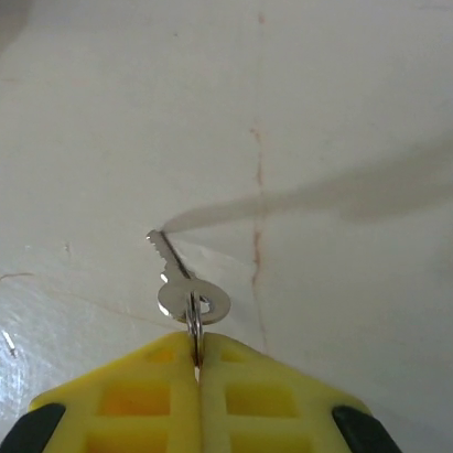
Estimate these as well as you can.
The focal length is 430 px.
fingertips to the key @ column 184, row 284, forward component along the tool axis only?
About 14 millimetres along the axis.
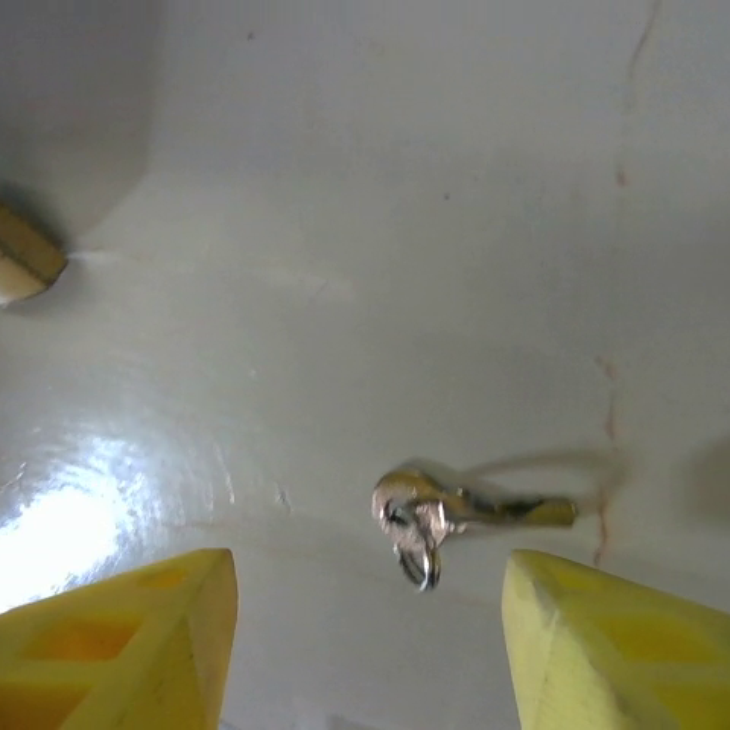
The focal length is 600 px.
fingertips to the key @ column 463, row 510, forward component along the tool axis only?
About 11 millimetres along the axis.
